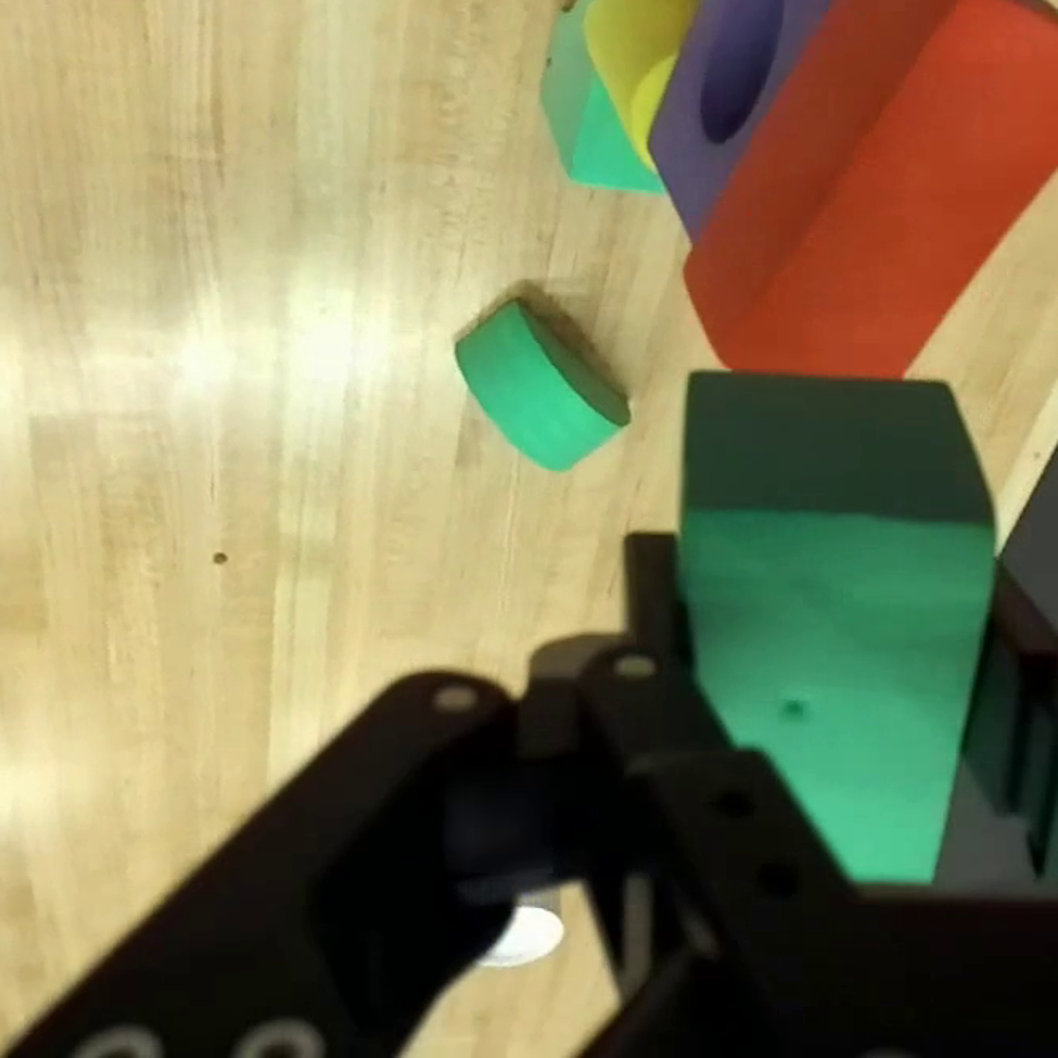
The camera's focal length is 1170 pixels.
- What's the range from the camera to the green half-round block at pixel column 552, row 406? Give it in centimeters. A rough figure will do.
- I'd estimate 49cm.
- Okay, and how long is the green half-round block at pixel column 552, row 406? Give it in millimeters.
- Approximately 72mm.
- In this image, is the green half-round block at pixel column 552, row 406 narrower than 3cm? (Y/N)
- N
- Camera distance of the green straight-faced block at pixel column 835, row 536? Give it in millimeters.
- The camera is 146mm from the green straight-faced block at pixel column 835, row 536.
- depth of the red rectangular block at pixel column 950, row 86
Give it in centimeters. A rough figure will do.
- Looks like 19cm.
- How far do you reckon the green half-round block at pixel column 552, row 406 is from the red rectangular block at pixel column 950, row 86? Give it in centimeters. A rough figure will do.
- About 31cm.
